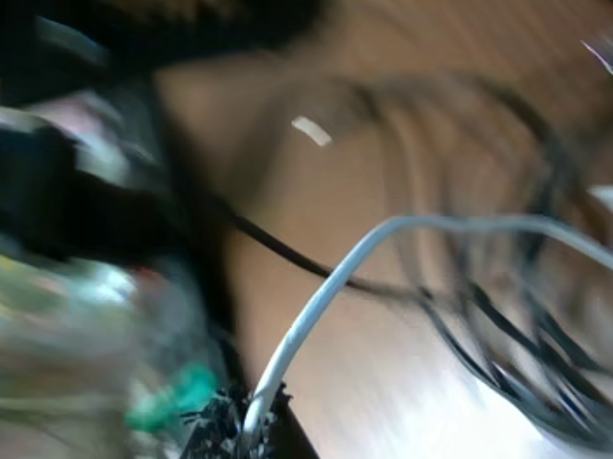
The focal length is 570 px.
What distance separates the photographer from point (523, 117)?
28.4 centimetres

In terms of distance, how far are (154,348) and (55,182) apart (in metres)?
0.135

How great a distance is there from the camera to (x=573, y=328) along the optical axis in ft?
0.813

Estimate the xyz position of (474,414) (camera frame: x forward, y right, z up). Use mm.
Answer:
(266, 75, -84)

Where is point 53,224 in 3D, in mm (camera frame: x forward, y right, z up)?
(357, -168, 4)

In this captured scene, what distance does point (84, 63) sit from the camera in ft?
0.437

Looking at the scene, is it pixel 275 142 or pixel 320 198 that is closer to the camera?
pixel 320 198

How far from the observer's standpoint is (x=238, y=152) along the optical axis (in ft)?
1.403

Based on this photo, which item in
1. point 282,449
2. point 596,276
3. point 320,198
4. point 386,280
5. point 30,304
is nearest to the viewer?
point 282,449

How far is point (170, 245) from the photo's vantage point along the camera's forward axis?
41.1 centimetres

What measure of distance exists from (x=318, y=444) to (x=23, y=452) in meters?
1.624

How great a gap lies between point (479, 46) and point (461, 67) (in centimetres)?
1.3

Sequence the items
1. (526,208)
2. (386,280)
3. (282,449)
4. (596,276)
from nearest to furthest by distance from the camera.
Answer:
1. (282,449)
2. (596,276)
3. (526,208)
4. (386,280)

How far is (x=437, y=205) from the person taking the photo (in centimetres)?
30.4

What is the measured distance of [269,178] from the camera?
0.396 metres

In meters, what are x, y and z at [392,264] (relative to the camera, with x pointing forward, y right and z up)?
(0.314, 0.045, -0.019)

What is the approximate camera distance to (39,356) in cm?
159.2

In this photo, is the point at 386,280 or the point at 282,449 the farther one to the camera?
the point at 386,280

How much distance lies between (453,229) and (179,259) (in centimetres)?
20.0

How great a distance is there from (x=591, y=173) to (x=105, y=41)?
0.210 m

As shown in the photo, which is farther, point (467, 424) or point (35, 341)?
point (35, 341)

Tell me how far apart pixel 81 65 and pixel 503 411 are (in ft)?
0.729

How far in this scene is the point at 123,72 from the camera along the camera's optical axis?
0.137 m
